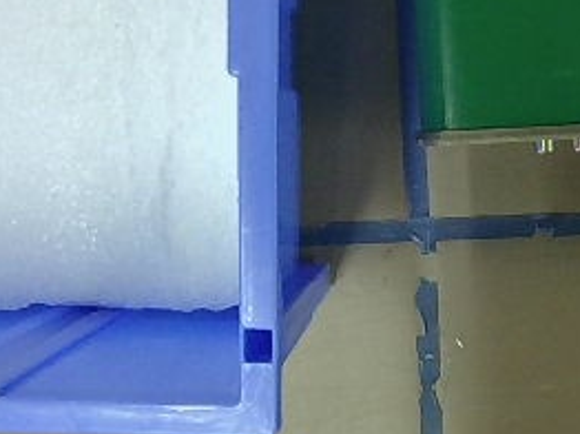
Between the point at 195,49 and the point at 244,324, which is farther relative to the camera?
the point at 195,49

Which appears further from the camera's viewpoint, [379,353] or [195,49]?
[379,353]

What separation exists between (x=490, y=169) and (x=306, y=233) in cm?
8.4

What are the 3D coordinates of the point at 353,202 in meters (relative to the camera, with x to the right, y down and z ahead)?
(0.027, -0.006, 0.444)

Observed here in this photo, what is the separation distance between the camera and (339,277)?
1.469ft

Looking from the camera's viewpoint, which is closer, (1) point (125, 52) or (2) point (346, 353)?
(1) point (125, 52)

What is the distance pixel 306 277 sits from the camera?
40.1 centimetres

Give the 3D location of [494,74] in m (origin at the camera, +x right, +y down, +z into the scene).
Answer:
(0.072, -0.050, 0.359)

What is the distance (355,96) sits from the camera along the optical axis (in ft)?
1.441

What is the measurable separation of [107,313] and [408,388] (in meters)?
0.132

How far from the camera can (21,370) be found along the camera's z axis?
0.346 meters

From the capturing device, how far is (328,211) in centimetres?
44.6

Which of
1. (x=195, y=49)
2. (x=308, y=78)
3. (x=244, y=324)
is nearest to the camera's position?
(x=244, y=324)

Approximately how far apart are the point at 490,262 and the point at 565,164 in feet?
0.173

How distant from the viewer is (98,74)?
42.1cm

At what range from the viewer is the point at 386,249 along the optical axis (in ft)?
1.456

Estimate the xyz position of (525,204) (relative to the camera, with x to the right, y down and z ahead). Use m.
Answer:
(0.101, -0.006, 0.433)

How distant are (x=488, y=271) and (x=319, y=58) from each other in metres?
0.116

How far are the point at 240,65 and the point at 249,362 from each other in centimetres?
8.8

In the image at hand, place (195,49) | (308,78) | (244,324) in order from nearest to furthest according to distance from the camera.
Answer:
(244,324) < (195,49) < (308,78)

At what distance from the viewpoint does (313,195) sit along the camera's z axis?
1.463 feet

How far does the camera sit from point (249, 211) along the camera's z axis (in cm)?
30.9

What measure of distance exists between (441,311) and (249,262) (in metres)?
0.155
